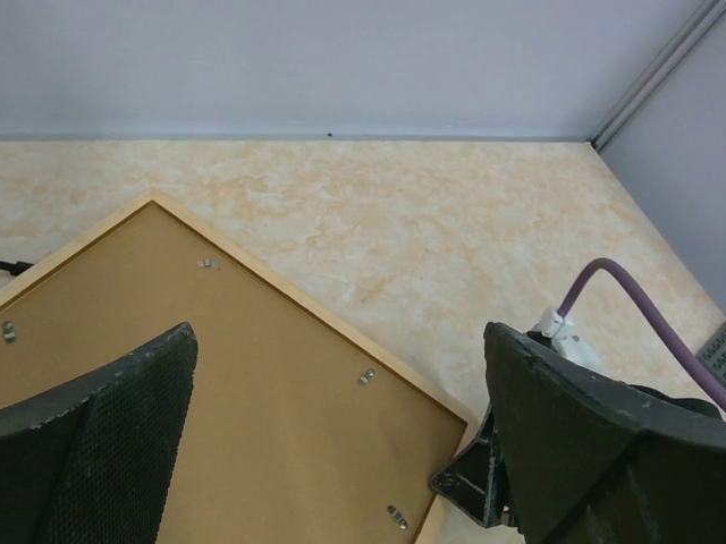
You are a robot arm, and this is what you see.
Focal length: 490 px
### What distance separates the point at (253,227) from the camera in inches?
22.3 inches

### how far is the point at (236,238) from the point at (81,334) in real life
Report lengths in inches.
7.4 inches

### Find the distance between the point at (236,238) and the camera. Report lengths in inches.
21.6 inches

